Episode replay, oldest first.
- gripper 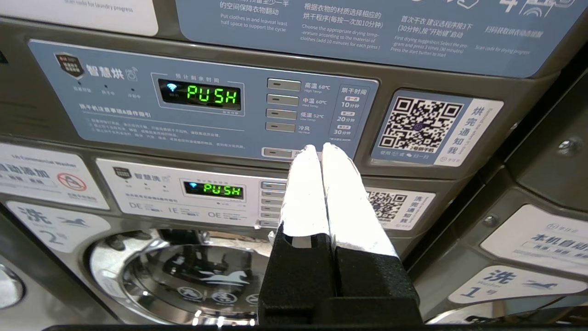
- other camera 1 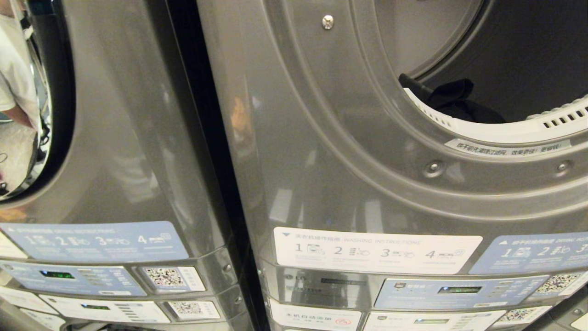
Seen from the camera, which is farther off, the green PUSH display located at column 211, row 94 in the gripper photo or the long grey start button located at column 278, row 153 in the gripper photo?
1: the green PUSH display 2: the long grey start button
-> 2
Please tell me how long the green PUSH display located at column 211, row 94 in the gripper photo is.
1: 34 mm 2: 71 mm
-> 2
